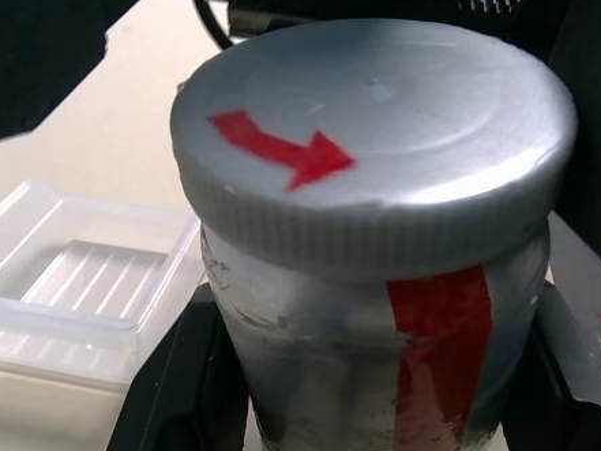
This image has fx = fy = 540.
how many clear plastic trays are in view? There is one clear plastic tray.
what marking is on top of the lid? a red arrow
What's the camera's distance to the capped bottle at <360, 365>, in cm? It's 6.7 centimetres away.
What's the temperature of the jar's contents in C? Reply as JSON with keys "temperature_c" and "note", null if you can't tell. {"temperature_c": null, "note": "can't tell from the photo"}
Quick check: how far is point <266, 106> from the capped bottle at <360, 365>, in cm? About 3.6 centimetres, straight-line.
